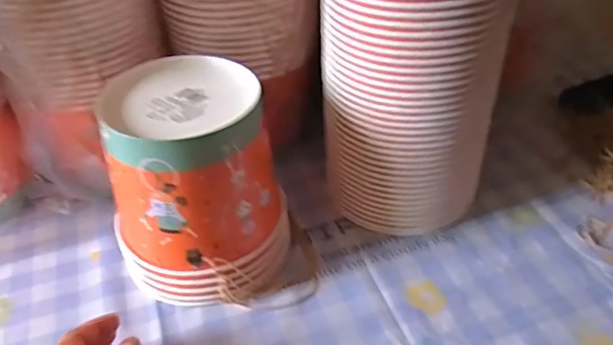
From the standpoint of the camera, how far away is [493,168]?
62.4 centimetres

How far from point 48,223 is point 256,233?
266 mm

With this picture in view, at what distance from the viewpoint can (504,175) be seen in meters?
0.620

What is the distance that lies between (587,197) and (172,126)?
18.00 inches

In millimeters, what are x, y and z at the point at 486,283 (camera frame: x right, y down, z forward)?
(173, 106, 503)

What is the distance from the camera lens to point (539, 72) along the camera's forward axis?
677 mm

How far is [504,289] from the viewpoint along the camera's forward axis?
49.6 centimetres

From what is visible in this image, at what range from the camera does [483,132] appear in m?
0.515

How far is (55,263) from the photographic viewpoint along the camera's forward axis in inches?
21.56

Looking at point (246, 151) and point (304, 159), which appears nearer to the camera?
point (246, 151)

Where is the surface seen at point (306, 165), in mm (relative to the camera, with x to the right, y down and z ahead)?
(0, -9, 643)

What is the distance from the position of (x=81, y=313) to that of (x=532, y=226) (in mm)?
460

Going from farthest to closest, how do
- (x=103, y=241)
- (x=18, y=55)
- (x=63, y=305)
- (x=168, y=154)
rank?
(x=103, y=241) → (x=63, y=305) → (x=18, y=55) → (x=168, y=154)

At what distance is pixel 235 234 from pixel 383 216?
0.172 metres

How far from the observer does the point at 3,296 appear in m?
0.517

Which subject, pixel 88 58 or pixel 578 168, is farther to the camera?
pixel 578 168

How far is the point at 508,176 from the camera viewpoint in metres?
0.619

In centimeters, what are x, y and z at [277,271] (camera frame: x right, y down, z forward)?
(-2.9, 9.6, 51.2)

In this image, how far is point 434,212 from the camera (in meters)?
0.534

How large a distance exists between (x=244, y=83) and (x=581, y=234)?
376 mm

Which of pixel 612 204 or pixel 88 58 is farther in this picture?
pixel 612 204

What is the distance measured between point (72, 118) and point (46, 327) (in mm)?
196

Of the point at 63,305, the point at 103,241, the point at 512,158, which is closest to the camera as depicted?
the point at 63,305
